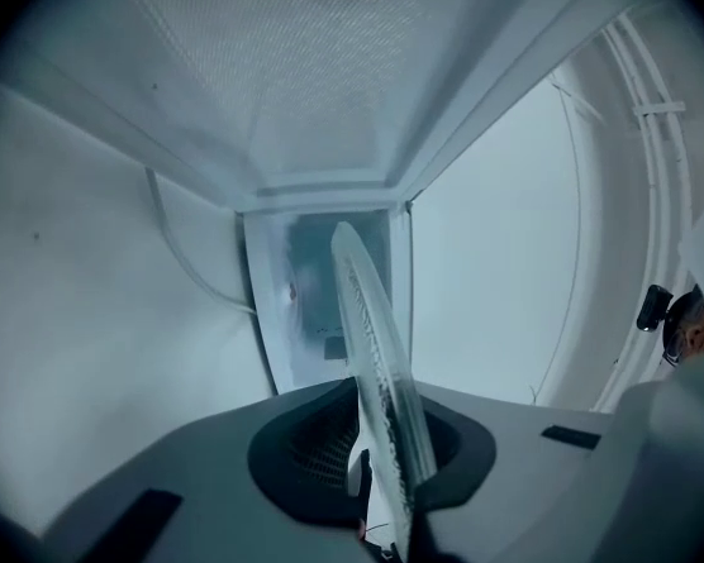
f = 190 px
What distance is the spot at [260, 247] from the camera at? (in mm) Answer: 255 mm
Depth reading at the spot at [277, 199]? (in mm) Answer: 221 mm
Tell me the distance from the camera to the spot at [405, 282]. (in mm) Answer: 286 mm
